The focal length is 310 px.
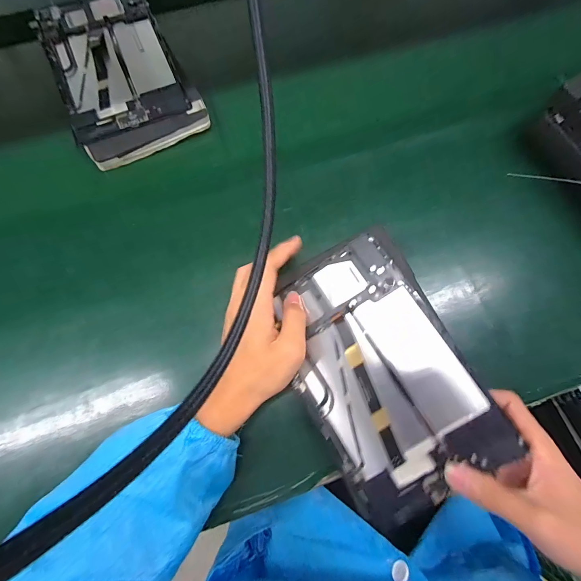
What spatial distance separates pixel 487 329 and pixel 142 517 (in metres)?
0.382

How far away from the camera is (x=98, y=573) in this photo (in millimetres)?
239

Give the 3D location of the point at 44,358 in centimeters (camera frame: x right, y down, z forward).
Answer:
(-26.9, 7.4, 35.0)

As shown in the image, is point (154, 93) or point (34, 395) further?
point (154, 93)

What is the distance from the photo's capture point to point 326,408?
12.16 inches

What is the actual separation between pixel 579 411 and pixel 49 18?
117.4cm

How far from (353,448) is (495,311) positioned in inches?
9.02

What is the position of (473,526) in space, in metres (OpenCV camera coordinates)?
(0.205, 0.264, 0.343)

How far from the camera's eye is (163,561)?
0.253m

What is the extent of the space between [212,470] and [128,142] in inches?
15.57

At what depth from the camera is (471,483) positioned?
0.837 feet

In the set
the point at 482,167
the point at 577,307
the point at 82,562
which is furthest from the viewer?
the point at 482,167

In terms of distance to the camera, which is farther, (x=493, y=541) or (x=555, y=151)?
(x=555, y=151)

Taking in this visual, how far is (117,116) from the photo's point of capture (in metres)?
0.409

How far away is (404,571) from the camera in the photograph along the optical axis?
307 mm

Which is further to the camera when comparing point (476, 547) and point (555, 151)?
point (555, 151)

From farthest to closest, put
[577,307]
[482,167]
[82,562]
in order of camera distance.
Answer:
1. [482,167]
2. [577,307]
3. [82,562]

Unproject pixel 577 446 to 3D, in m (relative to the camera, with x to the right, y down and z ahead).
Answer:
(0.628, 0.339, 0.666)

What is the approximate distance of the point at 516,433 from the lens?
0.263 m

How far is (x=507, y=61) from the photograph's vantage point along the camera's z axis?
0.435 m

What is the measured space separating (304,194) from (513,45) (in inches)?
14.46

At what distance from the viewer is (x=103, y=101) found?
0.417 m

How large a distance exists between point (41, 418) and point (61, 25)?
0.515m
